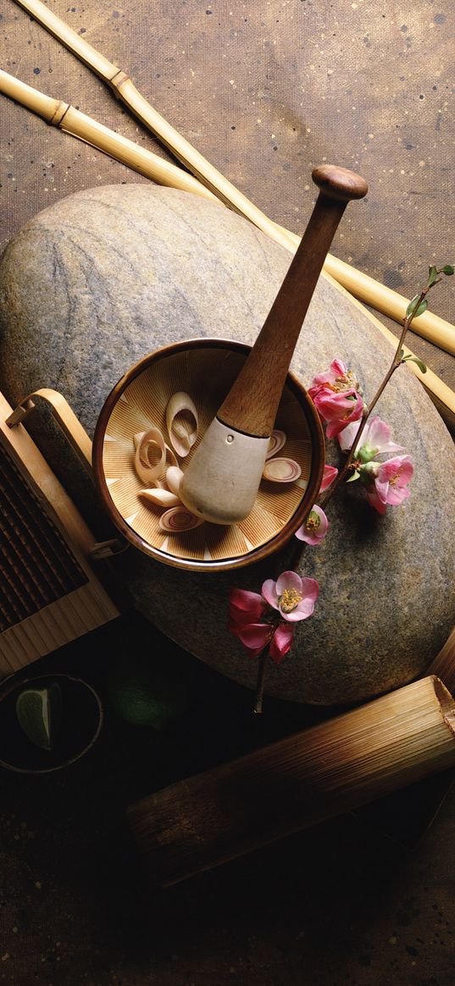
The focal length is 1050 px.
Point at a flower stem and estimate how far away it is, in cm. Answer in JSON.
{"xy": [376, 398], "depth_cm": 56.6}
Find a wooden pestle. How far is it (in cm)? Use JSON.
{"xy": [264, 371], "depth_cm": 51.1}
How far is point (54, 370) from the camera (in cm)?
59.1
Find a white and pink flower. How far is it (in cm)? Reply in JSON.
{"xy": [368, 439], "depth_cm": 57.1}
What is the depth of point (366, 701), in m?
0.62
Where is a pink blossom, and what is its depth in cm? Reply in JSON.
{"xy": [265, 637], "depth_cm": 55.7}
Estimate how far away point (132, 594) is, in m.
0.60
